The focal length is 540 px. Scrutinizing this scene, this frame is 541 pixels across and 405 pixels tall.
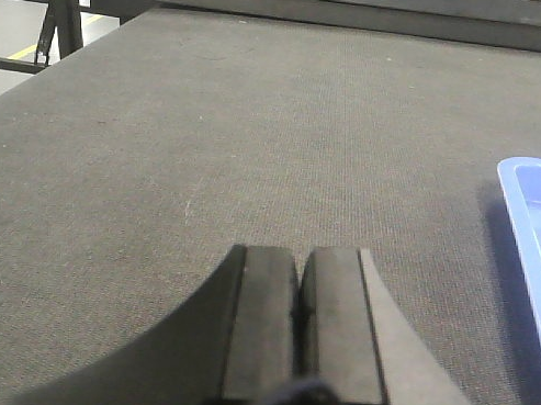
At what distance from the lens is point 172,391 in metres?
0.067

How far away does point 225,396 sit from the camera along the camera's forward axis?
70 millimetres

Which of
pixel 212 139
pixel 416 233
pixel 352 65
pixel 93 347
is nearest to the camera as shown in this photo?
pixel 93 347

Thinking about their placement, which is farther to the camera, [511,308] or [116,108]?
[116,108]

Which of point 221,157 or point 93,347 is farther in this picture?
point 221,157

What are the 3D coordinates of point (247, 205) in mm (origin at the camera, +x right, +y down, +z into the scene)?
(-17, 2, 410)

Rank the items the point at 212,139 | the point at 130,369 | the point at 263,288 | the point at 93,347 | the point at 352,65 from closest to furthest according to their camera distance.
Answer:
the point at 130,369 < the point at 263,288 < the point at 93,347 < the point at 212,139 < the point at 352,65

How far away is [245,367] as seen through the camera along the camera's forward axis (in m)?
0.076

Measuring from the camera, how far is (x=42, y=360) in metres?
0.271

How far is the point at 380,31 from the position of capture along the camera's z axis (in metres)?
0.911

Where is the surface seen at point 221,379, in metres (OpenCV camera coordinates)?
(-0.006, 0.023, 0.072)

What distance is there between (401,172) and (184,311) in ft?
1.364

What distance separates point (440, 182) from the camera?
47.2 cm

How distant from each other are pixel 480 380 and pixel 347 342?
23.1cm

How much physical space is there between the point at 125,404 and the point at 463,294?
0.310 meters

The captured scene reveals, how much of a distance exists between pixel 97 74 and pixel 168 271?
1.264ft

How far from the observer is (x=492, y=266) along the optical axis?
0.367 meters

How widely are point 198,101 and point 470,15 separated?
54.7cm

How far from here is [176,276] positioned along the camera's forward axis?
12.96 inches

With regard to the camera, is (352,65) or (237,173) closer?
(237,173)

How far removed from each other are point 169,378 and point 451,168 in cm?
46.8

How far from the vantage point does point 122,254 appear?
346 mm

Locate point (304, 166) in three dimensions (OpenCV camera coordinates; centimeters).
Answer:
(3.0, -3.2, 47.7)
